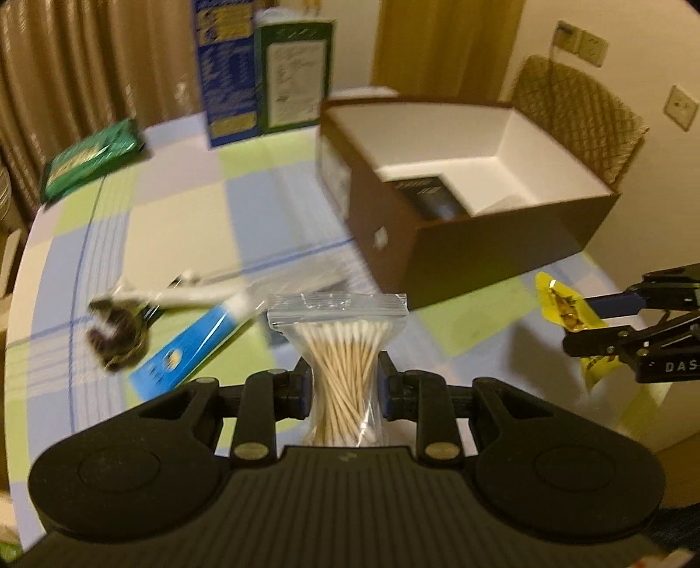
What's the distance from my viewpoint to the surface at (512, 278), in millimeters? 352 millimeters.
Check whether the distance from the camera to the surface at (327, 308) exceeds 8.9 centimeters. Yes.
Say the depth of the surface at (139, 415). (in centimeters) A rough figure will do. 7 centimeters.
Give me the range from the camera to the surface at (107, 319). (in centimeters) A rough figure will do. 25 centimeters.
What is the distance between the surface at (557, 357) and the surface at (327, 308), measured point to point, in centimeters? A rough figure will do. 27 centimeters.
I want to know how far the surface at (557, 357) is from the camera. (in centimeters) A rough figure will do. 29 centimeters.
